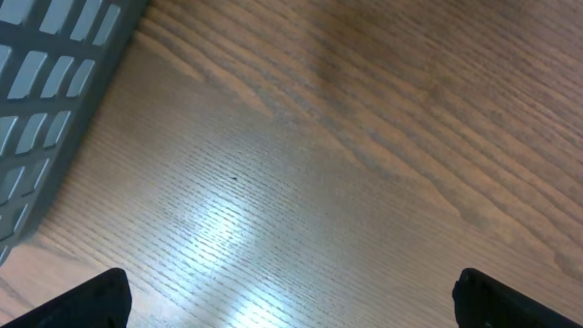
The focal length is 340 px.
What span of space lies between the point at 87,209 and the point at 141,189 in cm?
5.2

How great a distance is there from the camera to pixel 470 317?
8.7 cm

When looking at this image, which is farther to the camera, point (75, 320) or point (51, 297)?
point (51, 297)

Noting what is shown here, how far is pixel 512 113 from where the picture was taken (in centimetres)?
24.6

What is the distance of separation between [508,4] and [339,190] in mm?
176

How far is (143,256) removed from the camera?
280 mm

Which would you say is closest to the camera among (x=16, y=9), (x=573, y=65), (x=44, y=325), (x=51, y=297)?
(x=44, y=325)

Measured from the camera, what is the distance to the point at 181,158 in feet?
0.871

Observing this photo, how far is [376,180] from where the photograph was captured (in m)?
0.259

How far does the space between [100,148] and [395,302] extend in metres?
0.270

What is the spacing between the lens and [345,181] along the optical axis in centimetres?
26.0

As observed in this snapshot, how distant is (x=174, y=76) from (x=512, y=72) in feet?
0.815

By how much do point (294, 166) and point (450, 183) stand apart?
0.120 m

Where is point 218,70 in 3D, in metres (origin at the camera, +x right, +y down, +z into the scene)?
(-0.055, -0.070, 0.253)

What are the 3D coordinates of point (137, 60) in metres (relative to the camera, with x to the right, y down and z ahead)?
(-0.117, -0.079, 0.256)

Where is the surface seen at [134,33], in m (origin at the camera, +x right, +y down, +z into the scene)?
(-0.118, -0.098, 0.252)

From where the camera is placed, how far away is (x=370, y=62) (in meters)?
0.246

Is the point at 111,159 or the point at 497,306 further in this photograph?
the point at 111,159

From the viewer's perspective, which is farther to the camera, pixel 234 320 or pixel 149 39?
pixel 234 320

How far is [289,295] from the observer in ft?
0.910

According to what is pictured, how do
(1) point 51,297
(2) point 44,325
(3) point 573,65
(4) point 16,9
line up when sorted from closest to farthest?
(2) point 44,325, (4) point 16,9, (3) point 573,65, (1) point 51,297

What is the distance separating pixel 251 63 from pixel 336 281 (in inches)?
7.28

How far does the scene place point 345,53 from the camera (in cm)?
24.6
